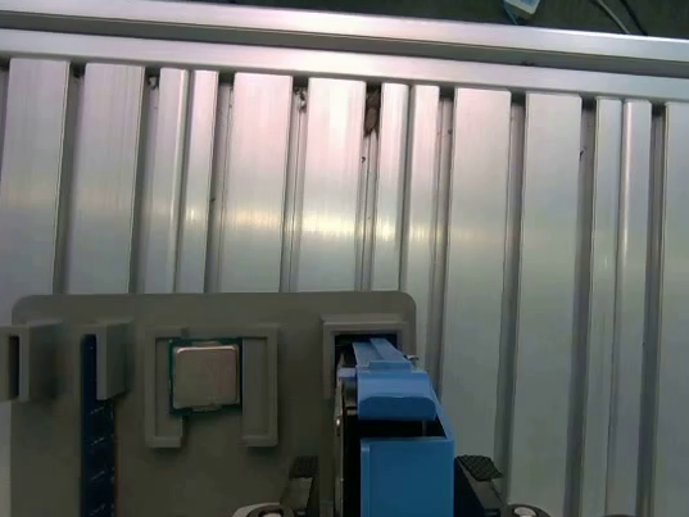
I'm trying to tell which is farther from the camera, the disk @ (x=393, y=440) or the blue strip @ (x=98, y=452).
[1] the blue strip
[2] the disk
[1]

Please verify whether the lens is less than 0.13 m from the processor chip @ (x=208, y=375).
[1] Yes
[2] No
[2]

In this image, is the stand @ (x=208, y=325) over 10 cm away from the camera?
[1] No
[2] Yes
[2]

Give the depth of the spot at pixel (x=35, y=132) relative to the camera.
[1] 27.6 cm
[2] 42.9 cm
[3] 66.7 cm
[1]

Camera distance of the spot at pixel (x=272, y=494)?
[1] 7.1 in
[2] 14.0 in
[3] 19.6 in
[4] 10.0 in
[4]

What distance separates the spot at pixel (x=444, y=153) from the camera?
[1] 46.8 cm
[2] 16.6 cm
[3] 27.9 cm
[3]

